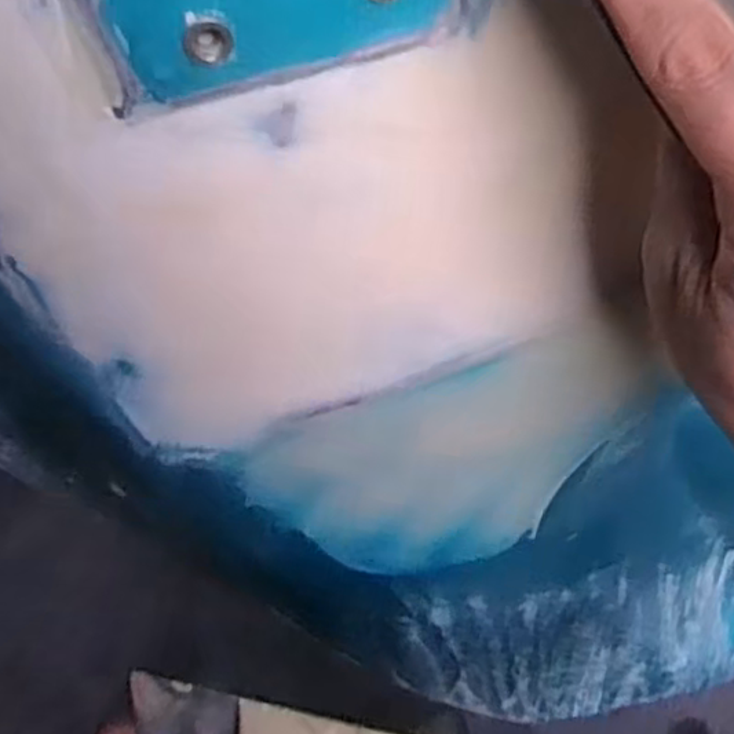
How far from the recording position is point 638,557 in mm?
495

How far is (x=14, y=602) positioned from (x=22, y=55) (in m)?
1.113

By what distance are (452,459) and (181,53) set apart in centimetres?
19.9

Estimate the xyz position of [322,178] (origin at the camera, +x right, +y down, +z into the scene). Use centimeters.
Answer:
(-1.2, -5.5, 25.6)

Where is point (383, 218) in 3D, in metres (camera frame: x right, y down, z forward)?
(0.006, -0.046, 0.271)

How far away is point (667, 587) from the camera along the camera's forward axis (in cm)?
53.8

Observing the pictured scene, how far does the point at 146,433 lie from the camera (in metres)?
0.333

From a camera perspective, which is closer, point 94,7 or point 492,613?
point 94,7

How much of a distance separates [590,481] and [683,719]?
0.740 metres

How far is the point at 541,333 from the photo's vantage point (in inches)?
11.96

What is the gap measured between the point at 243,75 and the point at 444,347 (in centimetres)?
12.0

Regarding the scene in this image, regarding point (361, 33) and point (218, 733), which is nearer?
point (361, 33)

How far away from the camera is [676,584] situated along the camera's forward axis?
54.3 centimetres

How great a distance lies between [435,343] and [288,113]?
0.100m

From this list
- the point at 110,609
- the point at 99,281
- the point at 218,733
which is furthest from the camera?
the point at 110,609

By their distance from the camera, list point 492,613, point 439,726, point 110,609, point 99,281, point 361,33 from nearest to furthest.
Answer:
point 361,33
point 99,281
point 492,613
point 439,726
point 110,609

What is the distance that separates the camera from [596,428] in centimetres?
35.9

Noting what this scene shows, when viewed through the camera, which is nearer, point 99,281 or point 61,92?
point 61,92

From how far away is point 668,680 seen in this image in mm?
653

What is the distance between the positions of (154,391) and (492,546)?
7.26 inches

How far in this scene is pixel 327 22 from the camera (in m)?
0.222

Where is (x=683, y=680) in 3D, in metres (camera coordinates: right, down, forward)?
(0.245, 0.243, 0.654)

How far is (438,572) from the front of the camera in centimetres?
43.3
